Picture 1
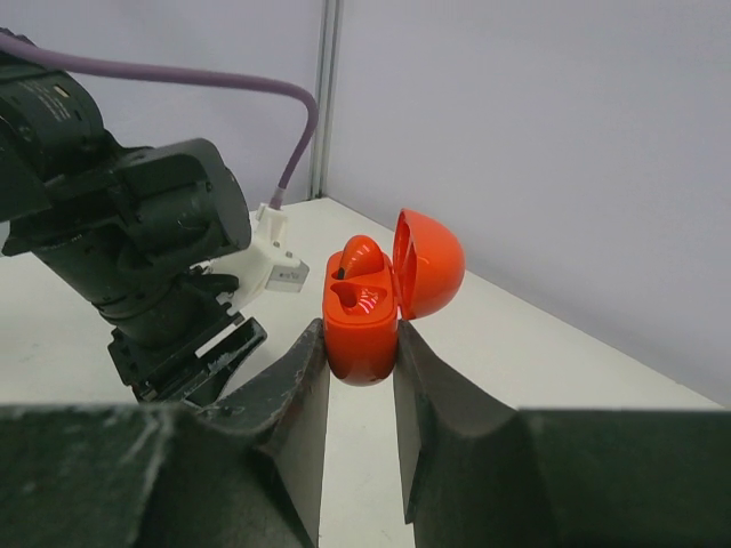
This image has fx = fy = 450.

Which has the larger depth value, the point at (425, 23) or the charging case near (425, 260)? Of the pair the point at (425, 23) and the charging case near (425, 260), the one farther out is the point at (425, 23).
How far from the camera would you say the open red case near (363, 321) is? Measured from the camera, the open red case near (363, 321) is 0.113 m away.
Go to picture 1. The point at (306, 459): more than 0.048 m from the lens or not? yes
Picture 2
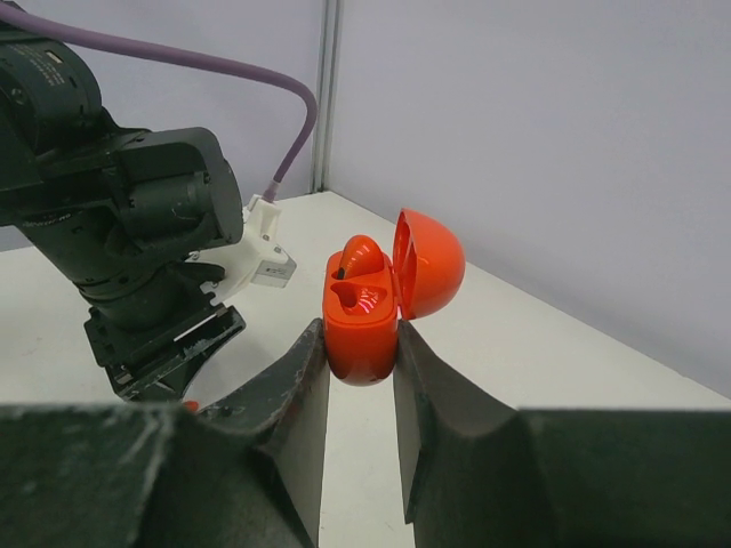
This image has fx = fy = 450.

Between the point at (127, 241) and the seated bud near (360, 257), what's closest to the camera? From the camera's viewpoint, the closer of the point at (127, 241) and the seated bud near (360, 257) is the seated bud near (360, 257).
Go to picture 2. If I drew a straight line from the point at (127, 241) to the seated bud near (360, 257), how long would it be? The segment joining the point at (127, 241) and the seated bud near (360, 257) has a length of 0.190 m.
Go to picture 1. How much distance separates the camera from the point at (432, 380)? The distance between the camera and the point at (432, 380) comes out to 0.092 m.
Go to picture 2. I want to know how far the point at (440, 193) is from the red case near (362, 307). From the point at (440, 193) to the red case near (362, 307) it is 0.693 m.
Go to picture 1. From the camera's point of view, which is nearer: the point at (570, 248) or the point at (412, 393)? Comparing the point at (570, 248) and the point at (412, 393), the smaller distance from the camera belongs to the point at (412, 393).
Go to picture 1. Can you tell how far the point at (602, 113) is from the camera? From the look of it, the point at (602, 113) is 0.567 m from the camera.
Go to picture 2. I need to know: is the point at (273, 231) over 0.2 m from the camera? yes
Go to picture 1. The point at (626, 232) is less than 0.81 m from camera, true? yes
